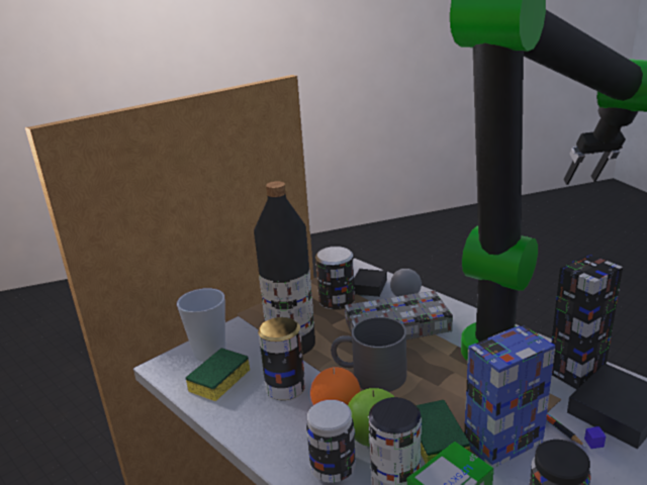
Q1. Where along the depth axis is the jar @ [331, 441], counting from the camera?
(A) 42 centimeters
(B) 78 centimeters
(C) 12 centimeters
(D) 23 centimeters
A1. (B)

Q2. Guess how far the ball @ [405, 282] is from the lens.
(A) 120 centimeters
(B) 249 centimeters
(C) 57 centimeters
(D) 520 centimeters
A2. (A)

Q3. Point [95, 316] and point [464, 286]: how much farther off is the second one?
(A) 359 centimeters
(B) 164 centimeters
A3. (B)

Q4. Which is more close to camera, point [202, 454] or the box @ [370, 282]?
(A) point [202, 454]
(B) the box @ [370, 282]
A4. (B)

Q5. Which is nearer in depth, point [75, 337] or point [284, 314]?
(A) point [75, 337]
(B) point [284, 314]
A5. (B)

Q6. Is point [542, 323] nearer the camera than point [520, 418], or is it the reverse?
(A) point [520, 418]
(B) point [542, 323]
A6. (A)

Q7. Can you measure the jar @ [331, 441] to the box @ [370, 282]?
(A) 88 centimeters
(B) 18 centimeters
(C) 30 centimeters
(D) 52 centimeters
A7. (D)

